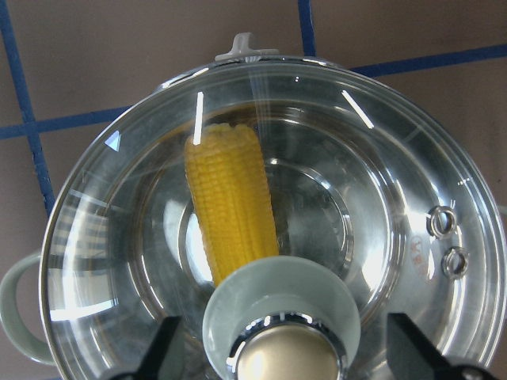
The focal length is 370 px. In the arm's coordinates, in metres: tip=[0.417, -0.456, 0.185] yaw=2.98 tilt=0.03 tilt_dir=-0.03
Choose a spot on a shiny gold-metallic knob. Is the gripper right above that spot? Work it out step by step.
Shiny gold-metallic knob: pixel (285, 361)
Spot straight below the gripper: (283, 325)
Offset right in the picture ~ 0.001 m
Offset up in the picture ~ -0.007 m
Picture right, in the arm's axes = (cos(yaw), sin(yaw)) = (cos(2.98), sin(2.98)) = (-0.987, 0.161)
Picture up, in the arm's axes = (-sin(yaw), cos(yaw)) = (-0.161, -0.987)
Move = offset right * picture right + offset up * picture up = 0.001 * (-0.987, 0.161) + (-0.007) * (-0.161, -0.987) = (0.000, 0.007) m
Goal = tip + move = (0.417, -0.456) + (0.000, 0.007) = (0.417, -0.449) m
Distance to move = sqrt(0.000**2 + 0.007**2) = 0.007 m
Lined up (within 0.02 m)? 0.007 < 0.02, so yes
